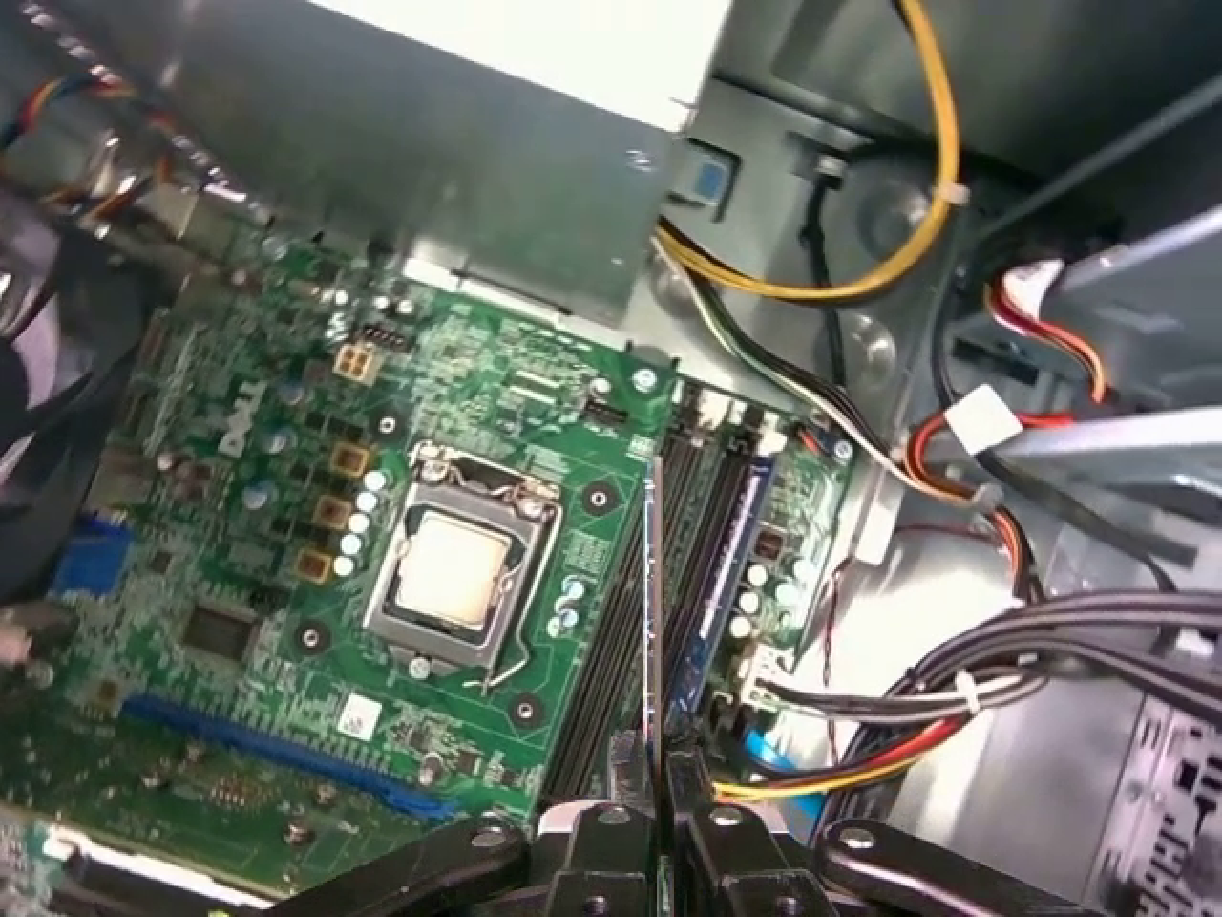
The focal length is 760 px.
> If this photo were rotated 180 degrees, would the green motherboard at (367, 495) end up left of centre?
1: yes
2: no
2
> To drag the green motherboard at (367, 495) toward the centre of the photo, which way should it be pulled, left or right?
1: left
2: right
2
